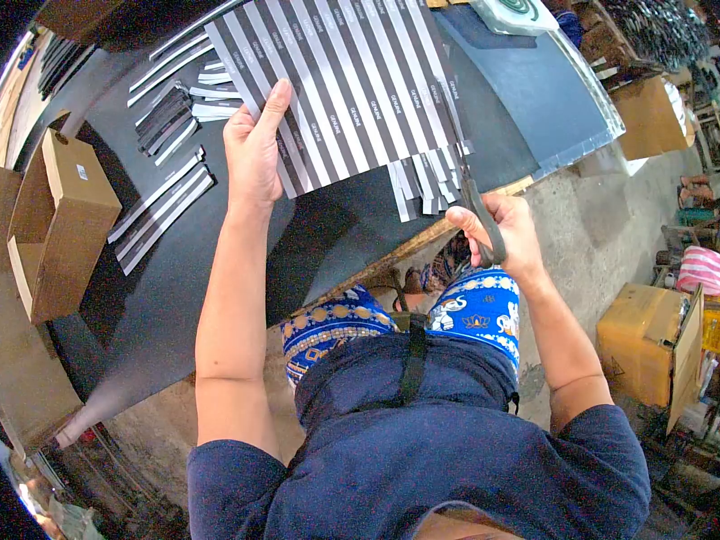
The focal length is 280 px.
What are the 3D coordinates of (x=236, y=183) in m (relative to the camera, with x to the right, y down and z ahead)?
(-0.111, -0.076, 0.221)

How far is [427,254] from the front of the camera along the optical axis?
107.0 centimetres

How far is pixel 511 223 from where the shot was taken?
234 millimetres

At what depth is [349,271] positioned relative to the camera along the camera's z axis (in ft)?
1.053

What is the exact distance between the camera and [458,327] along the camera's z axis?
0.419 metres

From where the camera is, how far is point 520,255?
23.1 cm

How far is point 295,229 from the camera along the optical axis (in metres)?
0.316

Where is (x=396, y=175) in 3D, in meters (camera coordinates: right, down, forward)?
(0.043, -0.114, 0.315)

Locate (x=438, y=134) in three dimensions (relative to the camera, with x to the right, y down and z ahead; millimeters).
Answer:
(70, -124, 223)

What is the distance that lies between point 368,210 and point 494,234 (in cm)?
15.1

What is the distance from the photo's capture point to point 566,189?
1.116m

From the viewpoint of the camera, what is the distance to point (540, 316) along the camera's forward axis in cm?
25.8

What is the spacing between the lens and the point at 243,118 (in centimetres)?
21.0

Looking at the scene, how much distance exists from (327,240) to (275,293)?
0.089 meters

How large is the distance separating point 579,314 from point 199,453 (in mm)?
1729

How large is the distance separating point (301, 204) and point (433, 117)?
177 mm
